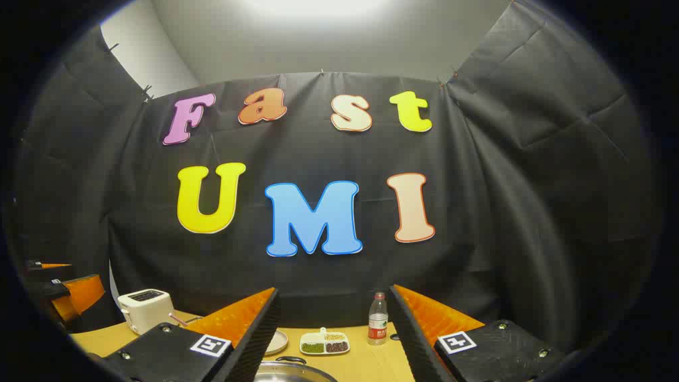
### quick q: the spot at x=149, y=192 under 47 inches from the cam?
yes

### quick q: the spot at x=369, y=92 under 10 inches from the cam?
no

### quick q: the spot at x=310, y=61 under 200 inches from the cam?
yes

